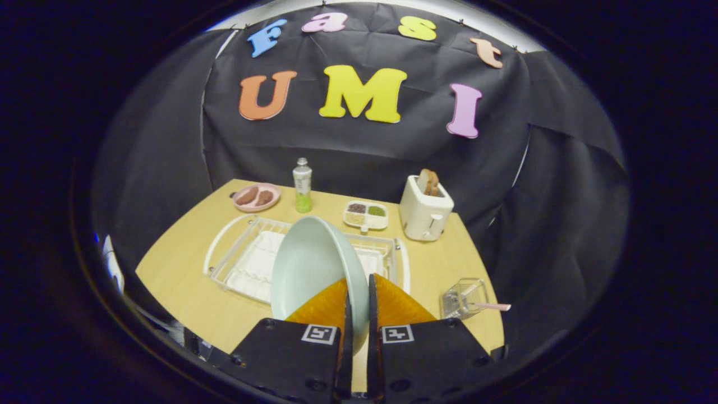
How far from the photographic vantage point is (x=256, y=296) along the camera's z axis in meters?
0.30

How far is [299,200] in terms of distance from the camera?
2.050 feet

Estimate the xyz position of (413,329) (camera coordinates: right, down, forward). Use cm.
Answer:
(2.2, 6.4, 6.1)

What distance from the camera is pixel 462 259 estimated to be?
1.709 feet

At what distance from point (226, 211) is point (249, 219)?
0.14m

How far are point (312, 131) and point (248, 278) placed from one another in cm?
69.1

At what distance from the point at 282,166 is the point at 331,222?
433mm

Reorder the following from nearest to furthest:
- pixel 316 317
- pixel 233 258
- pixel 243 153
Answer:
pixel 316 317 → pixel 233 258 → pixel 243 153

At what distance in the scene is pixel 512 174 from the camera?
739 mm

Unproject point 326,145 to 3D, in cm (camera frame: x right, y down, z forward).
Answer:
(-16.8, -31.2, 74.7)

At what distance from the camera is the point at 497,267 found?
0.71m

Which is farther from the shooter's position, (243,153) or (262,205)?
(243,153)

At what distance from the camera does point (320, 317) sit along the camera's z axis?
0.263 feet

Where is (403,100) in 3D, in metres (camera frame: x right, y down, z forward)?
(0.167, -0.523, 0.633)

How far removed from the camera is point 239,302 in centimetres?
27.3

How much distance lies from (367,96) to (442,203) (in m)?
0.58

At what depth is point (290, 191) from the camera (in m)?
0.80

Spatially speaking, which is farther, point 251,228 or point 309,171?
point 309,171

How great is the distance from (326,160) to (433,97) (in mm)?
600

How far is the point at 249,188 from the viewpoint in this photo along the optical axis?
2.322 feet

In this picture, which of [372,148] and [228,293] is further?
[372,148]

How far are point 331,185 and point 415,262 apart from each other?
56.2cm

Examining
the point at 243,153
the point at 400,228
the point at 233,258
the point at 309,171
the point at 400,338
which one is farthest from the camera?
the point at 243,153
